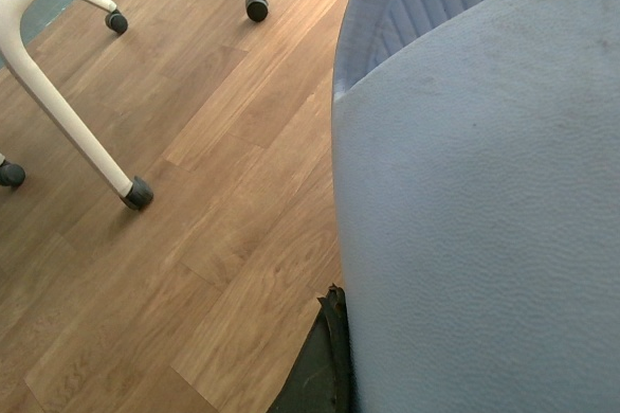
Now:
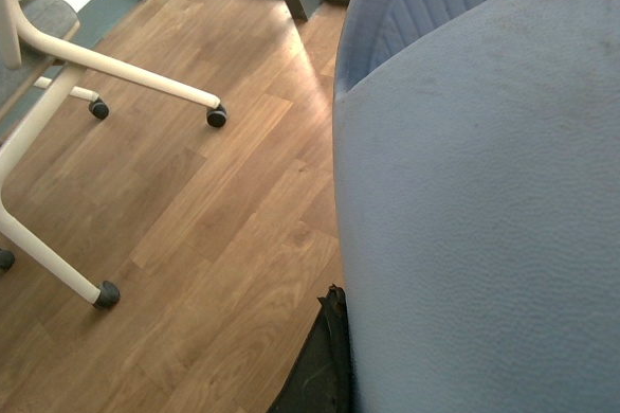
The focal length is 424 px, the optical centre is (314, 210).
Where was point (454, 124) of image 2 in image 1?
on the gripper
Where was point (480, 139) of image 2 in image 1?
on the gripper
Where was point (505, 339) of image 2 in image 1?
on the gripper
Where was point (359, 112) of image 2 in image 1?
on the gripper
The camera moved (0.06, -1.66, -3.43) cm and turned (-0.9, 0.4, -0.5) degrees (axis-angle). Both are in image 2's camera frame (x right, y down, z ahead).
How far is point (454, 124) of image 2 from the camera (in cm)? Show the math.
In image 1: it moves with the camera, so can't triangulate
Depth ~ 6.5 cm
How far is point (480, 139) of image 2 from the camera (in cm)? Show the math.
In image 1: it moves with the camera, so can't triangulate
Depth ~ 6.3 cm
